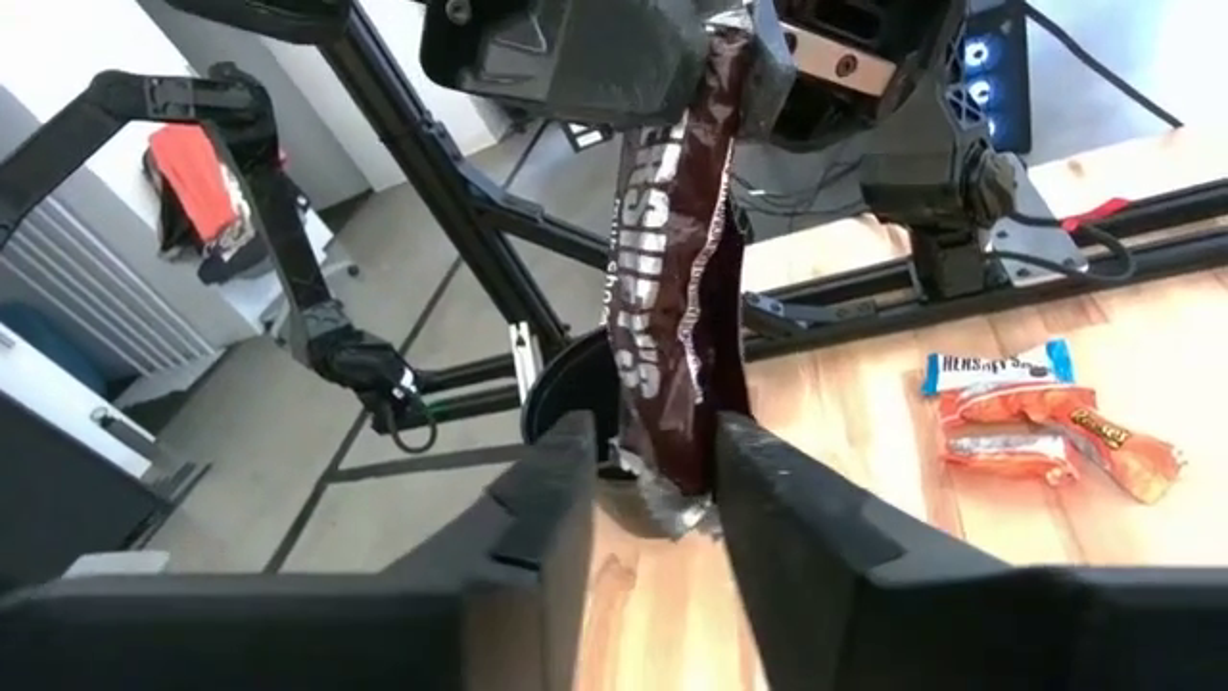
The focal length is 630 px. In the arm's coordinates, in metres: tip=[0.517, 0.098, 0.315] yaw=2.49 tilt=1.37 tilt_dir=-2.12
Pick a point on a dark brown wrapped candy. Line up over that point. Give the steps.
Dark brown wrapped candy: pixel (670, 288)
Where the gripper would land: (669, 447)
Offset right in the image ≈ 0.011 m
Offset up in the image ≈ 0.009 m
Image right, in the arm's axes = (cos(yaw), sin(yaw)) = (cos(2.49), sin(2.49)) = (-0.795, 0.606)
Image up, in the arm's axes = (-sin(yaw), cos(yaw)) = (-0.606, -0.795)
Move = offset right × image right + offset up × image up = 0.011 × (-0.795, 0.606) + 0.009 × (-0.606, -0.795) = (-0.014, 0.000) m
New position = tip + move = (0.517, 0.098) + (-0.014, 0.000) = (0.503, 0.098) m
Distance to move = √((-0.014)² + 0.000²) = 0.014 m
Lined up before the move (within 0.02 m)? 0.014 < 0.02, so yes
